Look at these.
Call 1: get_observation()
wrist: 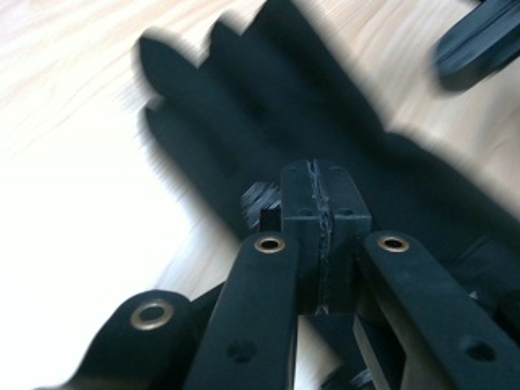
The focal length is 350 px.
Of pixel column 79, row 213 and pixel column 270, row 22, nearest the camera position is pixel column 79, row 213.
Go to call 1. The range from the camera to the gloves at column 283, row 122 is 8.2 inches.
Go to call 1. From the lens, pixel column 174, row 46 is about 8.3 inches away.
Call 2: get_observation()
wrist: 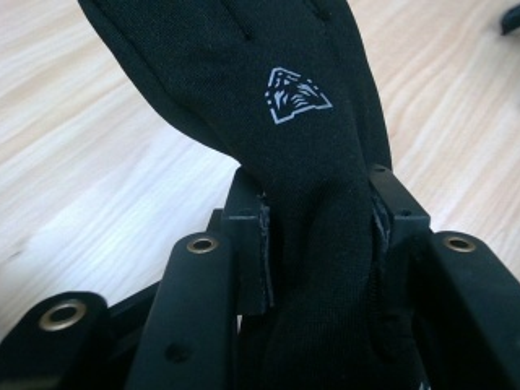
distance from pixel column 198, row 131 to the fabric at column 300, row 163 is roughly 1.4 inches
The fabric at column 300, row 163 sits 3.5 inches from the camera.
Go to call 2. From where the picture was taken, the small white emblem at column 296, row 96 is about 3.7 inches away.
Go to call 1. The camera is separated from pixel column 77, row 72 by 8.4 inches.
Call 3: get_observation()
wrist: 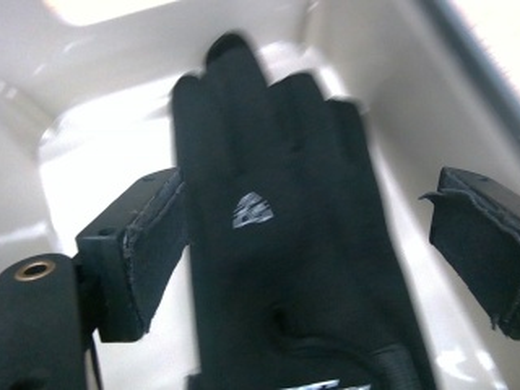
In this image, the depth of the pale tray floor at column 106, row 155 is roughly 9.5 inches.
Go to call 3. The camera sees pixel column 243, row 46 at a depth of 9.9 inches.
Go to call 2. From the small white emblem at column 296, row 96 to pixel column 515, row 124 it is 11.3 inches.
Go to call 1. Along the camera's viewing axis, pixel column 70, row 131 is 7.6 inches out.
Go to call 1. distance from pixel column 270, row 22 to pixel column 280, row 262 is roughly 7.9 inches
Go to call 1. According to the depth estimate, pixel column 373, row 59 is 10.1 inches from the camera.
